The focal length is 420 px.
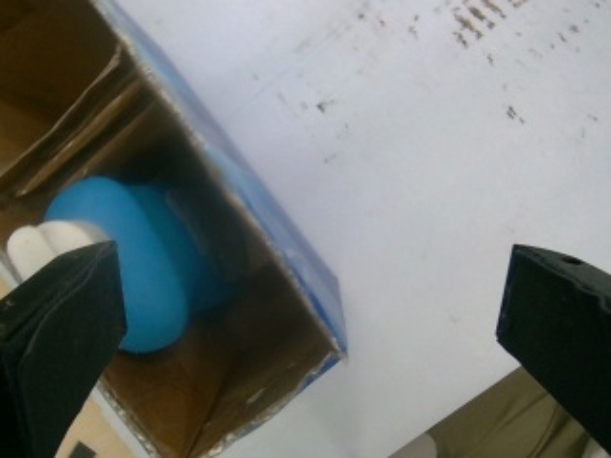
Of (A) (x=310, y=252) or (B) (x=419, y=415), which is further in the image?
(B) (x=419, y=415)

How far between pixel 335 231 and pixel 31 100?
246 mm

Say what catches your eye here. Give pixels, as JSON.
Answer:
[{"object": "blue box", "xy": [306, 271]}]

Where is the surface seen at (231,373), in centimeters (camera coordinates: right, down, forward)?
(-5.0, 9.7, 27.6)

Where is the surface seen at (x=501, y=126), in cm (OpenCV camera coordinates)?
(14.9, -7.8, 33.1)

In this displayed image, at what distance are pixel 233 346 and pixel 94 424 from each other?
161 millimetres

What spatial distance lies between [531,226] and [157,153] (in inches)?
11.27

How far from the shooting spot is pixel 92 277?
78 millimetres

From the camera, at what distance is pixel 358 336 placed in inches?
13.34

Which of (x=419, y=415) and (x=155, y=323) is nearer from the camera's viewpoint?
(x=155, y=323)

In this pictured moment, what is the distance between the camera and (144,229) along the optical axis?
16.9cm

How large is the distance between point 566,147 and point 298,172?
0.203 metres

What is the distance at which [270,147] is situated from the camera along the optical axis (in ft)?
1.085

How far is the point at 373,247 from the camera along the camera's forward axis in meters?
0.335

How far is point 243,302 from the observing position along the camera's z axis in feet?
1.090

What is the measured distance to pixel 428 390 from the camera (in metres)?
0.342

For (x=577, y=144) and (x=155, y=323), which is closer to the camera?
(x=155, y=323)

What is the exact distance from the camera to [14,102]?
261mm
